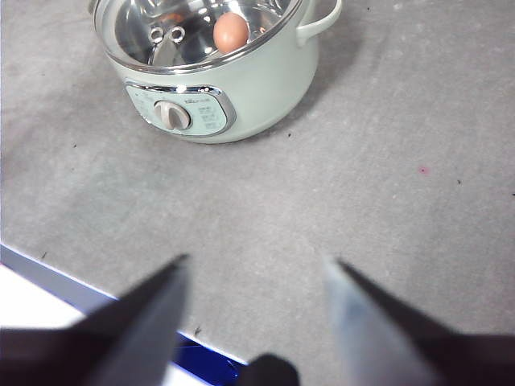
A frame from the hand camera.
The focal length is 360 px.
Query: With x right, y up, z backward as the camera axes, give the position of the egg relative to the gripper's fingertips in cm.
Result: (-3.8, 21.7, -29.2)
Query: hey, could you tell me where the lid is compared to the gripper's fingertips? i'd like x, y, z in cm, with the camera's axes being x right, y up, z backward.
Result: (-13.2, 21.8, -31.6)
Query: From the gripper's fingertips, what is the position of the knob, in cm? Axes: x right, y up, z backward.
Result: (-9.4, 10.5, -24.7)
